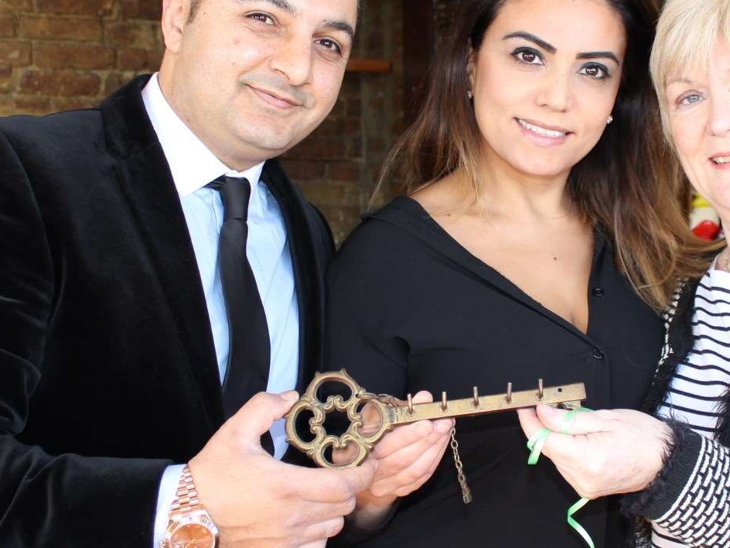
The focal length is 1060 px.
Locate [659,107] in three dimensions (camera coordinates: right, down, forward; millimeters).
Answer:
(551, -312, 1978)

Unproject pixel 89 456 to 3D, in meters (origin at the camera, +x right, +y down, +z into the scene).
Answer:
(-0.37, 0.24, 1.43)

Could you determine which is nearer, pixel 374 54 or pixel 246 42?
pixel 246 42

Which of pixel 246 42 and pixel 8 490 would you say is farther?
pixel 246 42

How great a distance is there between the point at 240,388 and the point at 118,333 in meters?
0.22

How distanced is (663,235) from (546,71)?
40 cm

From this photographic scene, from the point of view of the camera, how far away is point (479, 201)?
2074 mm

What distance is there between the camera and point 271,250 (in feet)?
6.03

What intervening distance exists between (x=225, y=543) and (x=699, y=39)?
3.37 feet

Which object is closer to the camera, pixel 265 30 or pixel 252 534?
pixel 252 534

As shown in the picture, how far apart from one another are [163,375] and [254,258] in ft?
1.15

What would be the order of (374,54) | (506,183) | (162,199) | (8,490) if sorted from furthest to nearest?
1. (374,54)
2. (506,183)
3. (162,199)
4. (8,490)

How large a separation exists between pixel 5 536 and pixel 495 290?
899 millimetres

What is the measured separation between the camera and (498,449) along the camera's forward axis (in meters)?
1.80

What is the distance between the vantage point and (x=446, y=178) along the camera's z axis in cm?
216

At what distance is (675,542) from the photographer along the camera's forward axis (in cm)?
161

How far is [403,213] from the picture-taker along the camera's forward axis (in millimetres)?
1939

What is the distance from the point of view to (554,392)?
1.38 meters

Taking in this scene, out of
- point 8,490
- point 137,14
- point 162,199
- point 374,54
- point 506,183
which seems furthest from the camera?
point 374,54

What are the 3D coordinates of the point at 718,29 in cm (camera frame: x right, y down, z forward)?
(54, -38, 162)

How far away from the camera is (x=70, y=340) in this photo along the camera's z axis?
1.46m

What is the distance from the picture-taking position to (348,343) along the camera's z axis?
1.81 meters

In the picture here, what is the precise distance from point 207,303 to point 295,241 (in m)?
0.30
